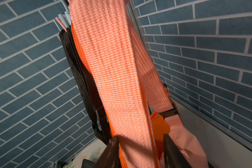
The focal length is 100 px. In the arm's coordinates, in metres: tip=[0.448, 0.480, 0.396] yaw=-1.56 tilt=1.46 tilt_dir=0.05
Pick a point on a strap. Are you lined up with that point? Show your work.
Strap: at (113, 64)
Where the gripper would land if it went straight down: (138, 138)
Error right in the image ≈ 0.007 m (as if seen from straight overhead; perspective puts the point's pixel left of the landing spot)
Error up in the image ≈ 0.009 m
Image right, in the arm's axes = (cos(yaw), sin(yaw)) = (cos(-1.56), sin(-1.56)) = (0.011, -1.000)
Image up, in the arm's axes = (-sin(yaw), cos(yaw)) = (1.000, 0.011)
Move = error right · image right + error up · image up = 0.007 · (0.011, -1.000) + 0.009 · (1.000, 0.011) = (0.009, -0.007) m
Goal = tip + move = (0.448, 0.480) + (0.009, -0.007) = (0.457, 0.473) m
Length of the move = √(0.009² + (-0.007)²) = 0.011 m
Lined up (within 0.02 m)? 0.011 < 0.02, so yes
